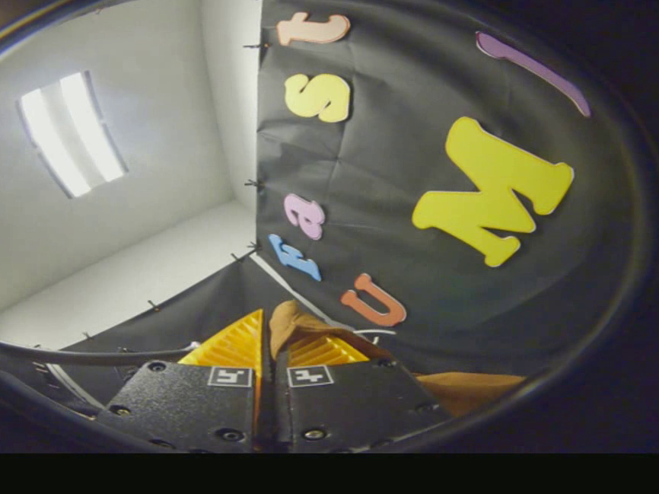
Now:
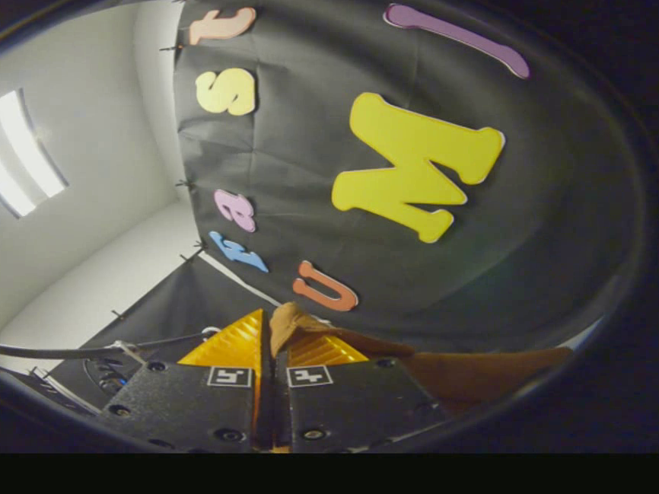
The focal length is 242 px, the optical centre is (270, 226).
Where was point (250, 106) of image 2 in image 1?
[343, 115]
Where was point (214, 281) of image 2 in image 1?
[261, 283]
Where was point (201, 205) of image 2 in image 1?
[266, 207]
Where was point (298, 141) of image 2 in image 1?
[388, 154]
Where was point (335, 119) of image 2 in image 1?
[430, 139]
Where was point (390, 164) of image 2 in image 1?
[476, 189]
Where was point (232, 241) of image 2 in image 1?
[291, 246]
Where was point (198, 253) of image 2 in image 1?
[250, 254]
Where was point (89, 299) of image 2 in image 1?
[128, 285]
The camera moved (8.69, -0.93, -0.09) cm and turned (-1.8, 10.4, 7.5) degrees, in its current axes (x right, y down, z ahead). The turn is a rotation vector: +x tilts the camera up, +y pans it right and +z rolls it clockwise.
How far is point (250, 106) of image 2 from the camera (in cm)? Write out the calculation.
In image 1: (343, 115)
Lens distortion: too large to triangulate
Depth by eye ≈ 51.0 cm
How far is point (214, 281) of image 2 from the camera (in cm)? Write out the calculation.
In image 1: (261, 283)
Lens distortion: too large to triangulate
Depth by eye ≈ 146.1 cm
